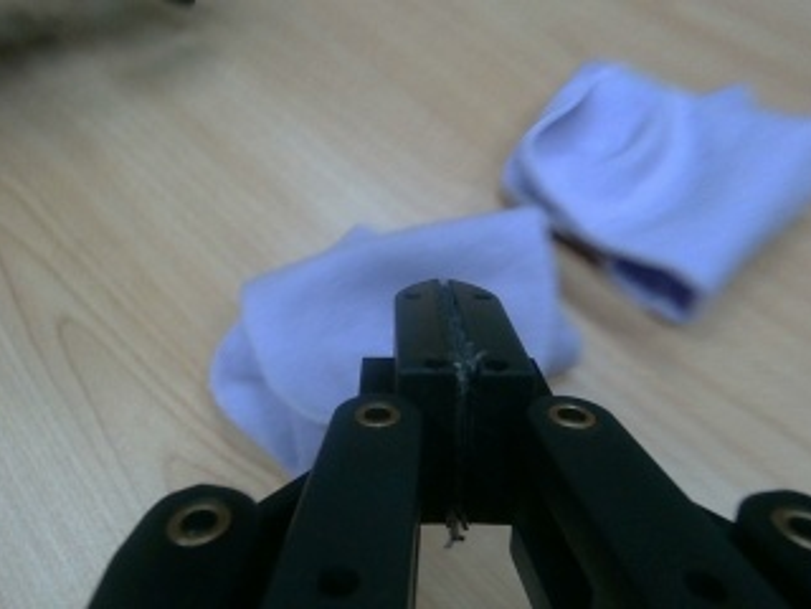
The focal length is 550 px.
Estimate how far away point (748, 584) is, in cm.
4.6
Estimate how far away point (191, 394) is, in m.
0.157
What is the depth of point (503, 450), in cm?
7.7
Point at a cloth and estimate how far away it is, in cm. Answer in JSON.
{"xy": [670, 173], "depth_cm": 17.2}
